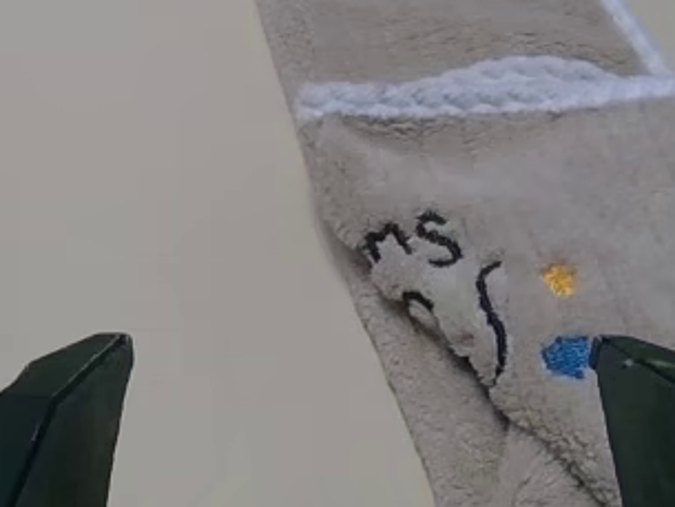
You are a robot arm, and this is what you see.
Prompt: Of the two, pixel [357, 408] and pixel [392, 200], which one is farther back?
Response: Pixel [392, 200].

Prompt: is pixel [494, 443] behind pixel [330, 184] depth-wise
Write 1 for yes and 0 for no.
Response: 0

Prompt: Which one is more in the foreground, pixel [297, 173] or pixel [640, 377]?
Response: Pixel [640, 377].

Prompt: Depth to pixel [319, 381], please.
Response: 19.7 centimetres.

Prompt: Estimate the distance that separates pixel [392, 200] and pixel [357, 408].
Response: 5.9 centimetres.

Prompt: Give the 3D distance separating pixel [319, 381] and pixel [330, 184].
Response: 5.7 centimetres.

